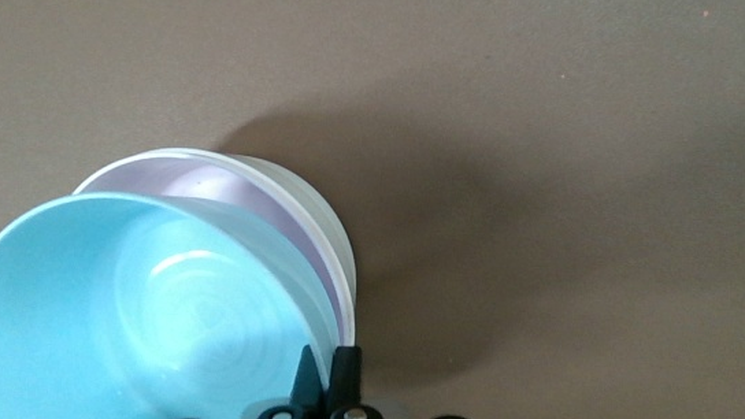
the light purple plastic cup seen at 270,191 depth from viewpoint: 0.183 m
